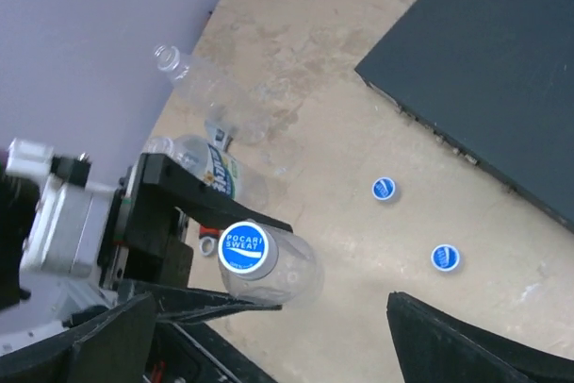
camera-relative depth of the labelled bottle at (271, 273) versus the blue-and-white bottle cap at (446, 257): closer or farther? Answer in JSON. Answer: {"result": "closer"}
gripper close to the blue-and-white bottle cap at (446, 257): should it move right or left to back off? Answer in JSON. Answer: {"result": "left"}
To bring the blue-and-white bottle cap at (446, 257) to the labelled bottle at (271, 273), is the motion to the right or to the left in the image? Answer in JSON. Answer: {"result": "left"}
